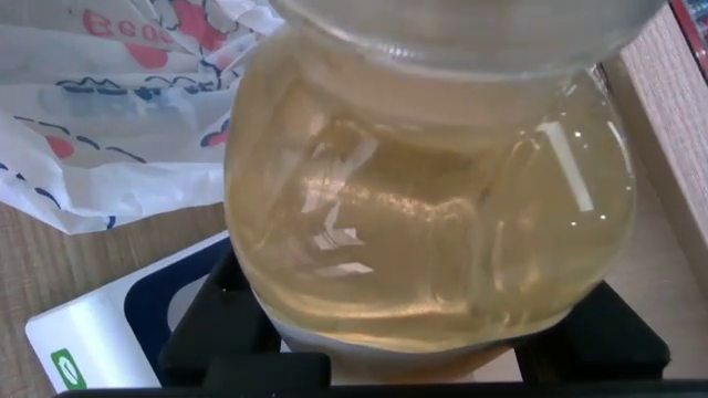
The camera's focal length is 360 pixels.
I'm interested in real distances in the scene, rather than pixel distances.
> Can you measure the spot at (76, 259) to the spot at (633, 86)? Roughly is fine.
31 centimetres
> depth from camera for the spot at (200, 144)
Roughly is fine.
22 centimetres
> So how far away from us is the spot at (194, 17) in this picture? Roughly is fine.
28 centimetres
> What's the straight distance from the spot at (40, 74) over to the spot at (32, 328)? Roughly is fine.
12 centimetres
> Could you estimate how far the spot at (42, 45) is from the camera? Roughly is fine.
19 centimetres
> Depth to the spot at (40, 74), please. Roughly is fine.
18 centimetres
